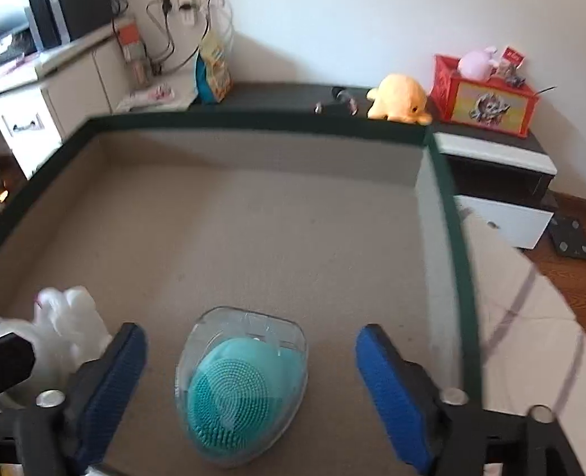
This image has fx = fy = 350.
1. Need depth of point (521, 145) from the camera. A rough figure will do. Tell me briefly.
Seen from the camera, point (521, 145) lies at a depth of 91 cm.
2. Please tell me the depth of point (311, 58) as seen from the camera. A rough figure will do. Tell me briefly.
From the lens, point (311, 58) is about 111 cm away.
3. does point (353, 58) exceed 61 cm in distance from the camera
Yes.
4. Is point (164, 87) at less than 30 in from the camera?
No.
